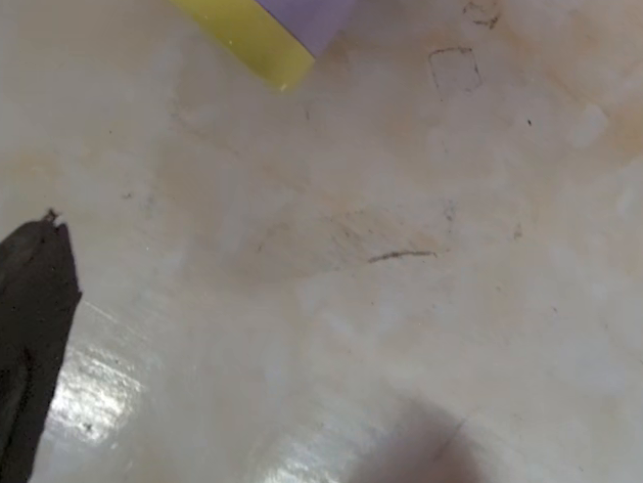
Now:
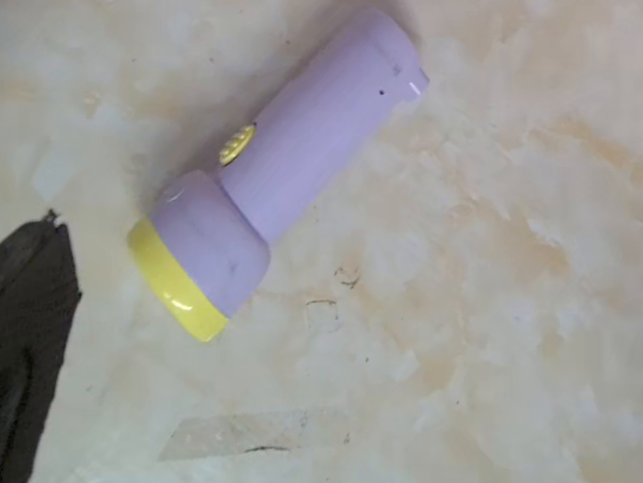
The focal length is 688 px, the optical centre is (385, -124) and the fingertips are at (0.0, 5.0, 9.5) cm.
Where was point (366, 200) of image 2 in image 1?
out of view
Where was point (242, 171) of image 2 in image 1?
out of view
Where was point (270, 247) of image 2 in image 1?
out of view
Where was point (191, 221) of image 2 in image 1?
out of view
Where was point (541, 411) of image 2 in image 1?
out of view
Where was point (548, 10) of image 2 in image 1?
out of view
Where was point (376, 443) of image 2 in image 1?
[562, 234]
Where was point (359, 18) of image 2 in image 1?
out of view
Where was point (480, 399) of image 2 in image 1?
out of view
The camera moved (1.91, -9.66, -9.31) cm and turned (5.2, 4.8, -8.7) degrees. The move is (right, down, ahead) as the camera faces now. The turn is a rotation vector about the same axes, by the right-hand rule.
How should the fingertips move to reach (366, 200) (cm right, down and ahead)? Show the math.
Same point in image 1: out of view, so can't triangulate
Depth by eye ≈ 28.5 cm
Right of the camera ≈ -0.8 cm
Down from the camera ≈ 12.6 cm
From the fingertips = (right, down, depth) - fingertips = (-0.8, 12.6, 28.5) - (0.0, 5.0, 9.5) = (-0.8, 7.6, 19.0) cm
Between the fingers? no
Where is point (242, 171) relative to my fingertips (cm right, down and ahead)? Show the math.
Same point in image 1: out of view, so can't triangulate
Depth by eye ≈ 24.7 cm
Right of the camera ≈ -5.1 cm
Down from the camera ≈ 9.9 cm
From the fingertips = (right, down, depth) - fingertips = (-5.1, 9.9, 24.7) - (0.0, 5.0, 9.5) = (-5.1, 4.9, 15.2) cm
Between the fingers? no
